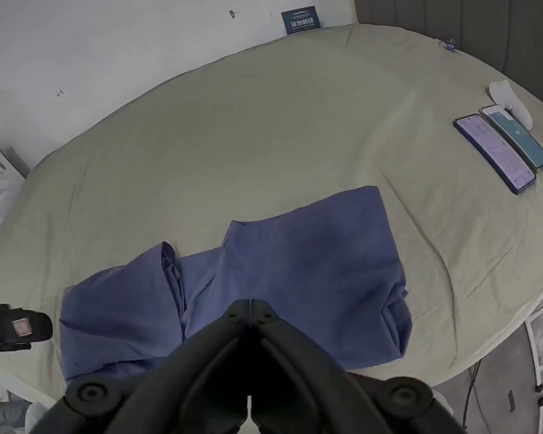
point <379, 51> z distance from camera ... 46.8 centimeters
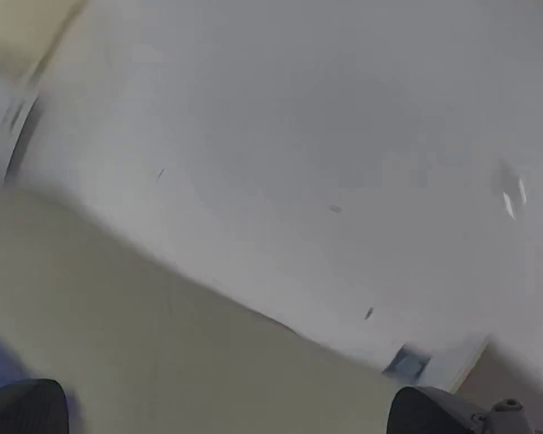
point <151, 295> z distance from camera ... 76.8 centimeters
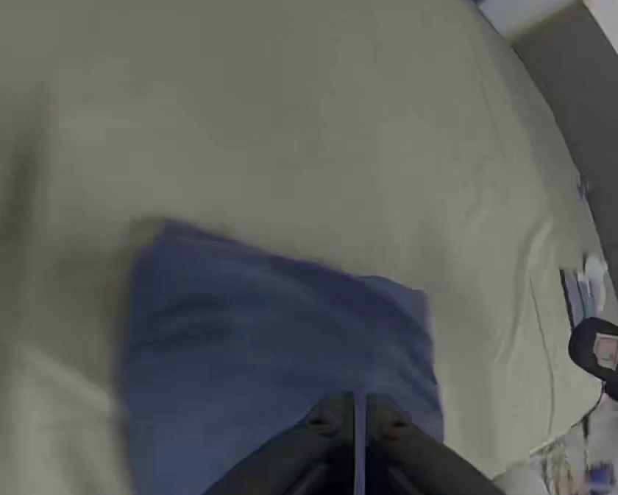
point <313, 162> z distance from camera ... 33.7 centimeters
